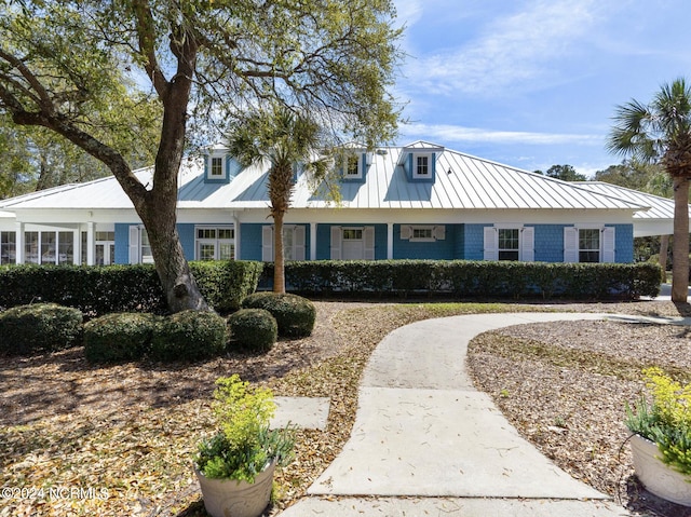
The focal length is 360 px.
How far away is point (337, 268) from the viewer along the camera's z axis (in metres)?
13.7

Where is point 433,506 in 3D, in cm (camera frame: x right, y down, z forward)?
(62, 174, 252)

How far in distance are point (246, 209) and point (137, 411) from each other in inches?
475

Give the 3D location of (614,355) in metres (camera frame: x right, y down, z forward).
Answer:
(4.76, 1.72, 6.36)

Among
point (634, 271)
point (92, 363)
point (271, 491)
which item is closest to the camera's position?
point (271, 491)

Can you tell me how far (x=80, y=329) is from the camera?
6543 millimetres

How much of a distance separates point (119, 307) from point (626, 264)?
55.2ft

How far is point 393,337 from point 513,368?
8.23 feet

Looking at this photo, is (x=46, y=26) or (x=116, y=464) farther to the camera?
(x=46, y=26)

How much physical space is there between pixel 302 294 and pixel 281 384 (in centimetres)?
932

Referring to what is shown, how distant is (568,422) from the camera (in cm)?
376

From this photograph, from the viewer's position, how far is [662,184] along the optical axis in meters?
20.9

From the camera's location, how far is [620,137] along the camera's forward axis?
12.5m

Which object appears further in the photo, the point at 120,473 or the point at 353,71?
the point at 353,71

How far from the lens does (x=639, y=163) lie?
12844mm

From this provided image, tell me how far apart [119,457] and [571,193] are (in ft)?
58.9

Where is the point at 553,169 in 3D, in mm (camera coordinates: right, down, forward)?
(28316, -12062, 49000)

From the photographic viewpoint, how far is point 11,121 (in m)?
8.26

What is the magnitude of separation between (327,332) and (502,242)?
10.7 m

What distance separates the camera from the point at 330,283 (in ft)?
45.5

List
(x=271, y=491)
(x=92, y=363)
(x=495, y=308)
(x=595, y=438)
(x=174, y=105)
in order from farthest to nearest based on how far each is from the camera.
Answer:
(x=495, y=308) > (x=174, y=105) > (x=92, y=363) > (x=595, y=438) > (x=271, y=491)

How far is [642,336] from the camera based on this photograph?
7746 millimetres

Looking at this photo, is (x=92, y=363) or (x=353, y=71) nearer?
(x=92, y=363)
